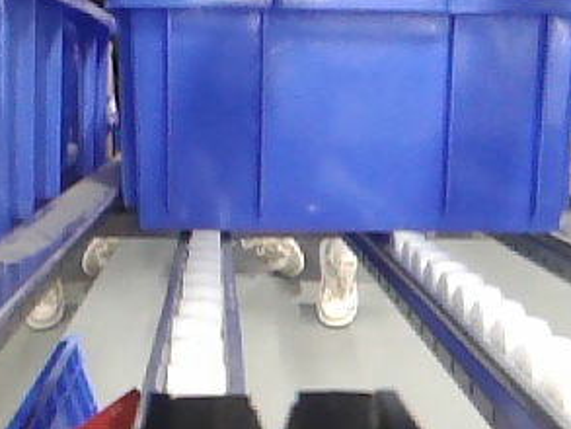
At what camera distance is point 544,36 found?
702mm

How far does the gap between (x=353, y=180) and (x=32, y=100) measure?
0.239 meters

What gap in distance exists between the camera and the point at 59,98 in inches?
27.05

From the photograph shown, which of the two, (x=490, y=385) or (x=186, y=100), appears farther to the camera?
(x=186, y=100)

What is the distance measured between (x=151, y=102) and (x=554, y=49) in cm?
29.4

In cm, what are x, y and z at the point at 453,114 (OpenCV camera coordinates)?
(12.3, -7.3, 70.8)

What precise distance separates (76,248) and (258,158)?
0.593 ft

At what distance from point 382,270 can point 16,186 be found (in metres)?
0.248

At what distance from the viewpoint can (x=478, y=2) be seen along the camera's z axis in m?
0.681

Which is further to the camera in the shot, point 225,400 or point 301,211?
point 301,211

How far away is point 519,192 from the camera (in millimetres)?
725

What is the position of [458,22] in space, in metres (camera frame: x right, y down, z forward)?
(0.125, -0.138, 0.695)

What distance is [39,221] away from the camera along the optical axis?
1.868 feet

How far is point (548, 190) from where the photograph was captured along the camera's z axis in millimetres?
721

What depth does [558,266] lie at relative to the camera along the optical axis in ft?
2.298

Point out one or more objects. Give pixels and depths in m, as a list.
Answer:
- white rollers (536, 348): 0.411 m

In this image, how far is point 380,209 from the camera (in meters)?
0.721
